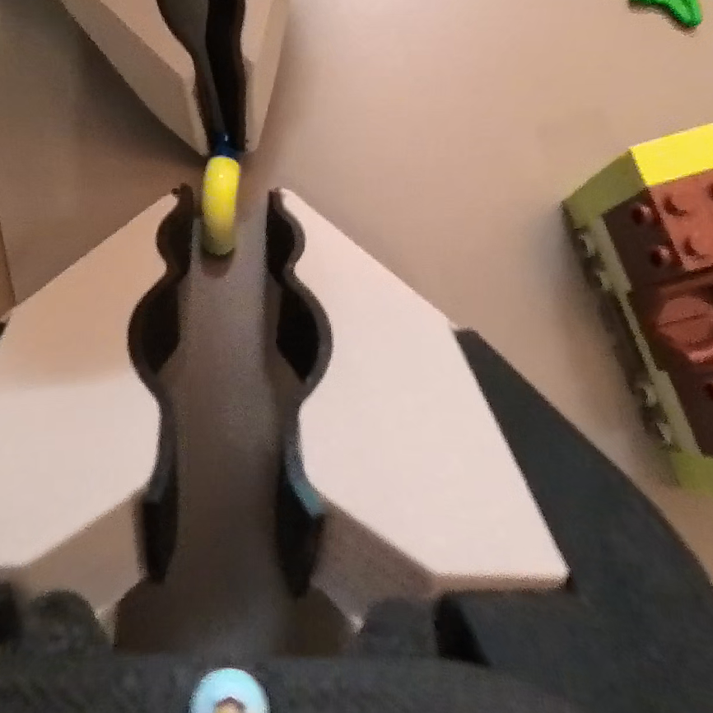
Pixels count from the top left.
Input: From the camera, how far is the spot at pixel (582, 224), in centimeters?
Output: 15.3cm.
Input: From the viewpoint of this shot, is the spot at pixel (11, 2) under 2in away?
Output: No.
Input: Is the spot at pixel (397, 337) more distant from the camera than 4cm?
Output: Yes.
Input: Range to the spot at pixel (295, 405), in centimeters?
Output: 15.0cm.
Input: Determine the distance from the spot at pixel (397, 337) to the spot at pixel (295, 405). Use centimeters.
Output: 6.0cm.
